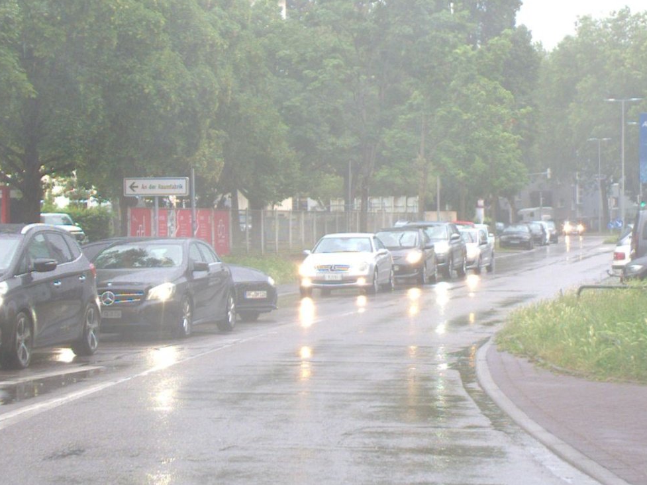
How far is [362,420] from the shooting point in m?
17.8

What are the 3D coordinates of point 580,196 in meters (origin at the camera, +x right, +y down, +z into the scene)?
(1.12, -0.20, 9.98)

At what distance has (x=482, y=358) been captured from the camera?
26730mm

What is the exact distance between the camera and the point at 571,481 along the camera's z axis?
14267mm

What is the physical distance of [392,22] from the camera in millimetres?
74500

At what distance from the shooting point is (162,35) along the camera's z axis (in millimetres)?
50227

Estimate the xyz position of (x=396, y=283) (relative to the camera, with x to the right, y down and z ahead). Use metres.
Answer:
(1.64, 0.92, 51.17)

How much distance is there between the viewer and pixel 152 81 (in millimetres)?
49799

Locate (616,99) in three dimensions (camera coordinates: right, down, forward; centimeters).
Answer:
(127, -61, 987)

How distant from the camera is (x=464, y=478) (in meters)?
14.1

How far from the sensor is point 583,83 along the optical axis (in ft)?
32.4

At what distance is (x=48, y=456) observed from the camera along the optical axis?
47.7ft
